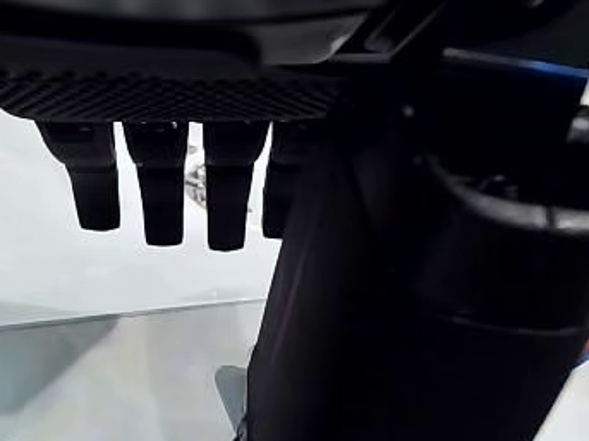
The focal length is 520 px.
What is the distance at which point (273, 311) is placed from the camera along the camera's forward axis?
6.8cm

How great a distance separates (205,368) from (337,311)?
0.384 ft

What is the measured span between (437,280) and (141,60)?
0.129ft

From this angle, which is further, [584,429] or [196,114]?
[584,429]

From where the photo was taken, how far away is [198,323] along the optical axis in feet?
0.565

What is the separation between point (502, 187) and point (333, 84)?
2.7 cm

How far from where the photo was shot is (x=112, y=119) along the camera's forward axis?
81mm

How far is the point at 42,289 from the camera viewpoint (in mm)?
166

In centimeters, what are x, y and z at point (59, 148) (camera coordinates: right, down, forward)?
(-4.8, -1.5, 10.4)

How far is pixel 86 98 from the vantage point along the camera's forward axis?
71 mm

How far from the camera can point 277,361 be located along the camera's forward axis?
62mm

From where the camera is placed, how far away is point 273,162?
0.115 meters

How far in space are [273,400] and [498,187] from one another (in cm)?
3.5

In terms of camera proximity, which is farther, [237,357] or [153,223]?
[237,357]

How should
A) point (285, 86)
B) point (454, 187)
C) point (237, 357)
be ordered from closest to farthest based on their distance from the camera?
point (454, 187) < point (285, 86) < point (237, 357)

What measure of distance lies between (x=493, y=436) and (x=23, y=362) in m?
0.135

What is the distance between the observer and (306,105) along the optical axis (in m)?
0.076

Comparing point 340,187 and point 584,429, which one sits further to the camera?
point 584,429

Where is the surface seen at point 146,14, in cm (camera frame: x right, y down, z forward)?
(-1.4, -2.0, 5.1)

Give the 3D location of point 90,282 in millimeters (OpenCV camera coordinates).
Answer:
(-72, 21, 174)

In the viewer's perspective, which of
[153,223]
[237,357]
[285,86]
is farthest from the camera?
[237,357]

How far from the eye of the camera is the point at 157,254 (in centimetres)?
19.3

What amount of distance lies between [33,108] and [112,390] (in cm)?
9.9
